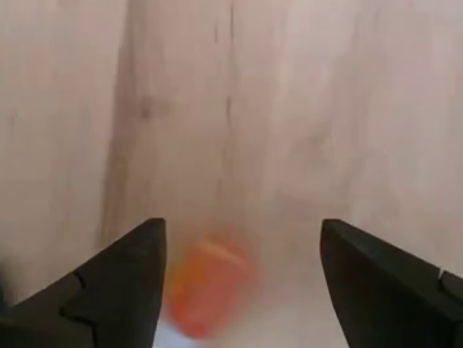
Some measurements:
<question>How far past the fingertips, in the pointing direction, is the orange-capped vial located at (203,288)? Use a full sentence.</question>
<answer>To be level with the orange-capped vial located at (203,288), the gripper must still advance 0.4 inches.</answer>
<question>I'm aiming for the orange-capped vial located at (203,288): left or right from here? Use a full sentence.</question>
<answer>In this image, the orange-capped vial located at (203,288) sits on the gripper's left.</answer>
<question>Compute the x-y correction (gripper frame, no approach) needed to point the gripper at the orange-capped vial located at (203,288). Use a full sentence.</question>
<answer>The sideways and vertical offset from the gripper's axis to the orange-capped vial located at (203,288) is 0.4 inches to the left and 0.8 inches down.</answer>
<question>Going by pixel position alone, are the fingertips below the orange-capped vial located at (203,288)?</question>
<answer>No.</answer>
